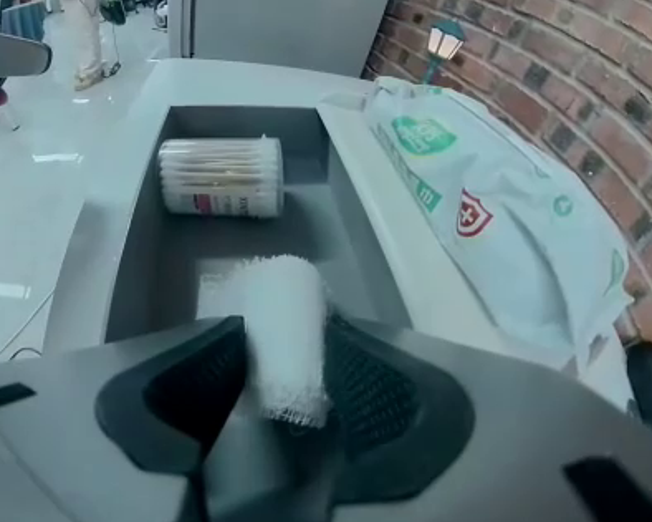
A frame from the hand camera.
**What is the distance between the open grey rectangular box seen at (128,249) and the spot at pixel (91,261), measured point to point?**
Roughly 4.5 cm

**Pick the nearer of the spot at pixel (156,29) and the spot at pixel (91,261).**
The spot at pixel (91,261)

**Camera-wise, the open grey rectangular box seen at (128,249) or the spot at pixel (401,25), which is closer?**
The open grey rectangular box seen at (128,249)

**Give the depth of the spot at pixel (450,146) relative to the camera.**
Roughly 10.5 cm

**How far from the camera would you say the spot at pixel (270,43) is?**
Roughly 44.8 cm

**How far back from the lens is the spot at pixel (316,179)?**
Roughly 21.2 cm

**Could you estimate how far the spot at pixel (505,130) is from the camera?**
Roughly 10.4 cm

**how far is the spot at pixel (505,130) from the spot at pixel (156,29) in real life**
Roughly 439.2 cm

